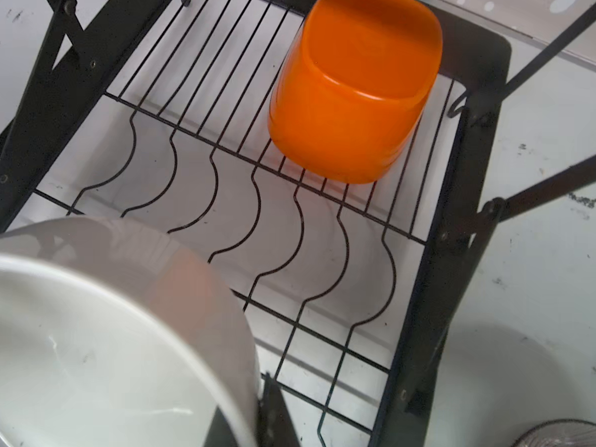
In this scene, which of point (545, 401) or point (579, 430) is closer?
point (579, 430)

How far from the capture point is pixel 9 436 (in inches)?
3.98

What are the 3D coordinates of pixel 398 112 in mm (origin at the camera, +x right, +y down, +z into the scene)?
(58, -62, 207)

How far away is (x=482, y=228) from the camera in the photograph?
0.641 ft

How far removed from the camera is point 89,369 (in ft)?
0.35

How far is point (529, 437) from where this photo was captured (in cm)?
20.7

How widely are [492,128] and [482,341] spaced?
146mm

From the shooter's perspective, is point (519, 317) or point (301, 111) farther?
point (519, 317)

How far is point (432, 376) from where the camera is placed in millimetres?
198

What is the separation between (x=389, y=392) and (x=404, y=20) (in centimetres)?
22.0

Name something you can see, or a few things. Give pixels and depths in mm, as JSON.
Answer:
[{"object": "plain white bowl", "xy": [33, 381], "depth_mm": 102}, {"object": "orange bowl", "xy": [355, 83], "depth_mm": 198}]

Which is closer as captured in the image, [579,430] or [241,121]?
[579,430]

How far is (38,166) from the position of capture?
213 millimetres

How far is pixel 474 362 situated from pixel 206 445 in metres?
0.25

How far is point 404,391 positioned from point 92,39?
291mm

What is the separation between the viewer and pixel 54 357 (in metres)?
0.10

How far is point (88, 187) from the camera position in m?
0.24

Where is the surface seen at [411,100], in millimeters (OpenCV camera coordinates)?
(64, -67, 203)
